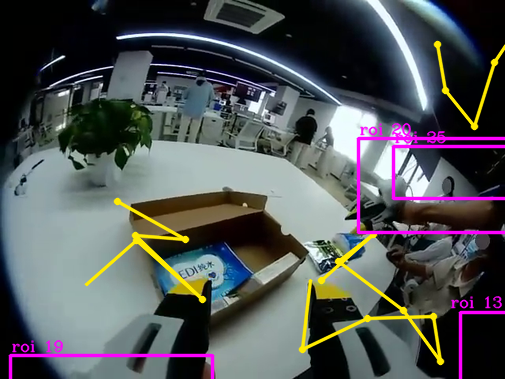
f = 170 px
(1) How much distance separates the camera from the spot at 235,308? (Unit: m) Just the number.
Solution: 0.23
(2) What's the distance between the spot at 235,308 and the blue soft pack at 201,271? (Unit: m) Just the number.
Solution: 0.09
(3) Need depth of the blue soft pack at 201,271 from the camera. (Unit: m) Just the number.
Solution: 0.28
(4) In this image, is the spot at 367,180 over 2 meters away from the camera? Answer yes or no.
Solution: Yes
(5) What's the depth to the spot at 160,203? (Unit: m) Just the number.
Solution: 0.36
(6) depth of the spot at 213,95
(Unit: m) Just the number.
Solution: 2.15
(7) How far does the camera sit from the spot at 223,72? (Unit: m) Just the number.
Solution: 4.48
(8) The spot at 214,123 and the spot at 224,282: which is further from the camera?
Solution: spot at 214,123
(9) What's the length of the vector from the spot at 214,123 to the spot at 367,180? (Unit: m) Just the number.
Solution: 3.66
